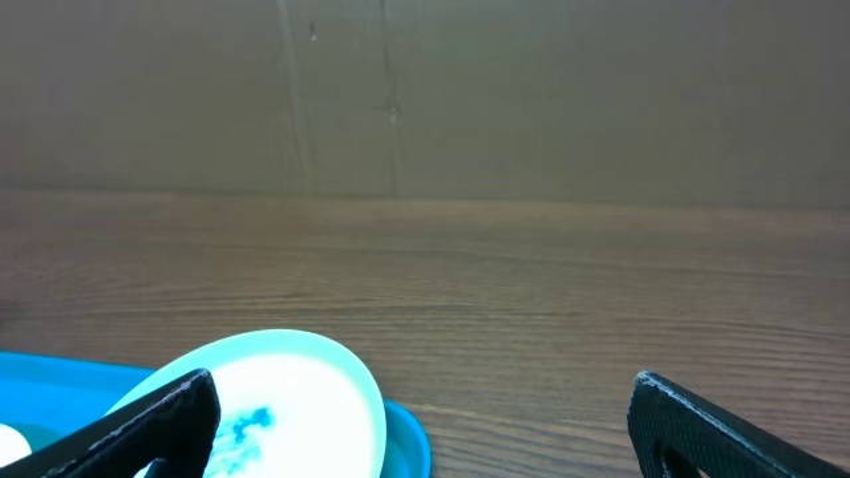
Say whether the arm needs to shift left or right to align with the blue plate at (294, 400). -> Going by the photo, left.
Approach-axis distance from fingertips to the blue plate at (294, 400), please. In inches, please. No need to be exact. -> The blue plate at (294, 400) is 6 inches ahead.
